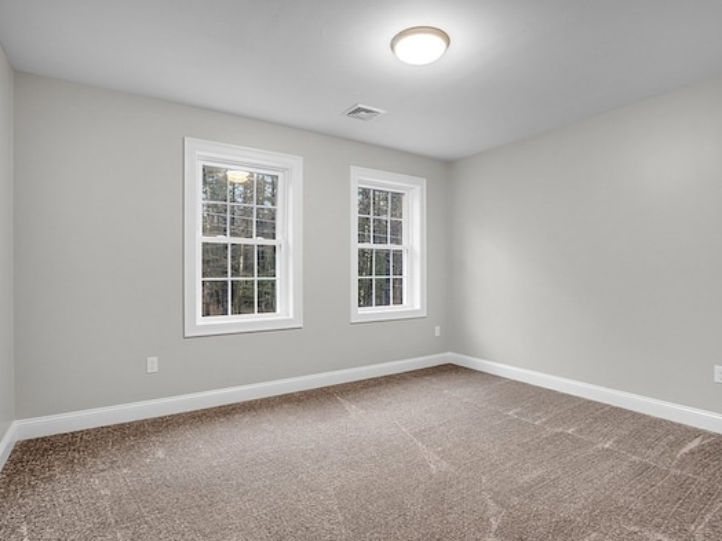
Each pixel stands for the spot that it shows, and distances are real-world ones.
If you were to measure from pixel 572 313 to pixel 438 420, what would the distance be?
1702 mm

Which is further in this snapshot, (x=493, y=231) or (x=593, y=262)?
(x=493, y=231)

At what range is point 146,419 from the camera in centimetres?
332

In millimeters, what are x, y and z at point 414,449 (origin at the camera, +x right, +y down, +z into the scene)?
(350, 1170, 2689)

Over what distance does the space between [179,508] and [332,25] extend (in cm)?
266

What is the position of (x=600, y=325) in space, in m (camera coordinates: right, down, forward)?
(2.13, 0.49, 3.61)

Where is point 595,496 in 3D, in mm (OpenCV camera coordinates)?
(1208, 1161, 2067)

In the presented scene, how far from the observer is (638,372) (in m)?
3.32

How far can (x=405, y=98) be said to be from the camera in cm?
335

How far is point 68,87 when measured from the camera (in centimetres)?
313

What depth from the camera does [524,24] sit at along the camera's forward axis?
229 cm

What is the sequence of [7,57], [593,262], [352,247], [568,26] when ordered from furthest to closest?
1. [352,247]
2. [593,262]
3. [7,57]
4. [568,26]

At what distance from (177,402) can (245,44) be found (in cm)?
271

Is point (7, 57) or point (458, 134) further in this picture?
point (458, 134)

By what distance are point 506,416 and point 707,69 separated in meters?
2.86

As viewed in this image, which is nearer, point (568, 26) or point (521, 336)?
point (568, 26)

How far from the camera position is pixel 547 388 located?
3997 millimetres

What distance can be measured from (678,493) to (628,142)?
2.66m

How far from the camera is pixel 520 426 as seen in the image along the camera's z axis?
306 centimetres

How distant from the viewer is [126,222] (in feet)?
10.8

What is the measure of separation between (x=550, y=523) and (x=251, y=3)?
9.63ft

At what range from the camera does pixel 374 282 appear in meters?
4.79

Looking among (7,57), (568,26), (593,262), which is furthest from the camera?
(593,262)
